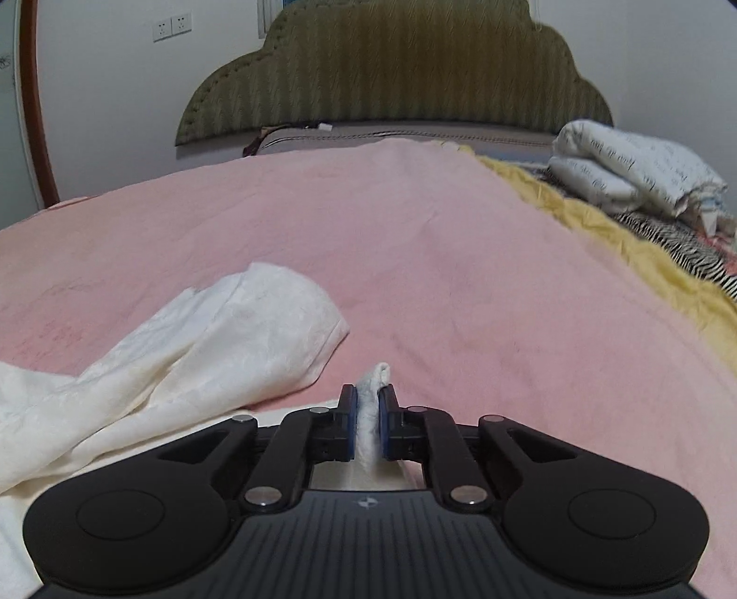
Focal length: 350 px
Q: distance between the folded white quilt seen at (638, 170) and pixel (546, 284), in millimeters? 470 millimeters
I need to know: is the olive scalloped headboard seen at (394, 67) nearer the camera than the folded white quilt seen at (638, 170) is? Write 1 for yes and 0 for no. 0
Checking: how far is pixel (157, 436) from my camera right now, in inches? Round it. It's 5 inches away.
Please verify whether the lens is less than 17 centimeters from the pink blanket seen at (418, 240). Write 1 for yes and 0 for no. 0
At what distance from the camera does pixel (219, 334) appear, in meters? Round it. Roughly 0.16 meters.
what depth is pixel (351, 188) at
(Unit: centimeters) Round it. It's 41 centimeters away.
